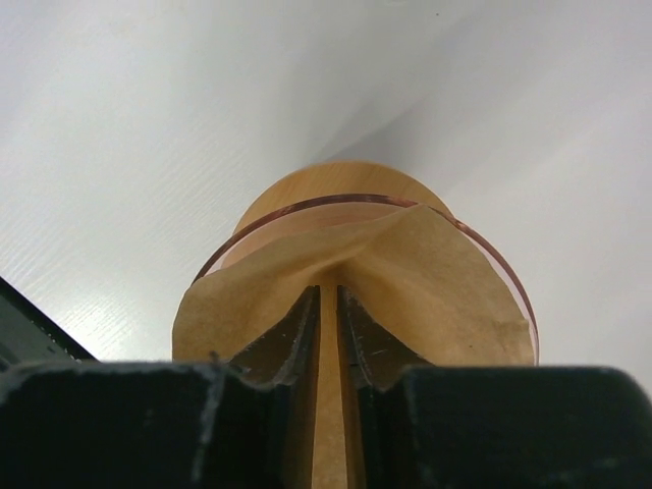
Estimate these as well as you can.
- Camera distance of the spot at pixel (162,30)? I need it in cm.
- Looks like 28.7 centimetres.
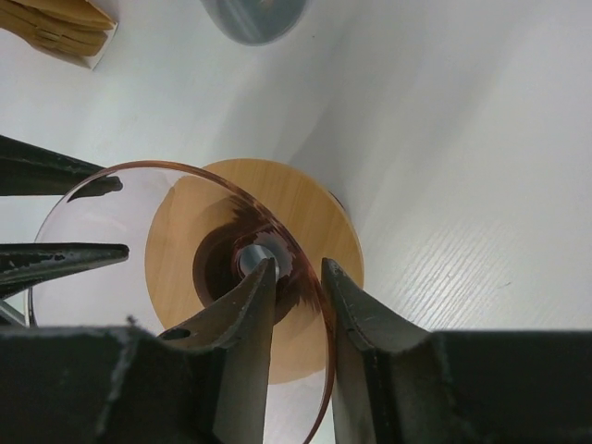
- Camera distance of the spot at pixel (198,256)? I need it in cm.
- Looks like 19.7 centimetres.
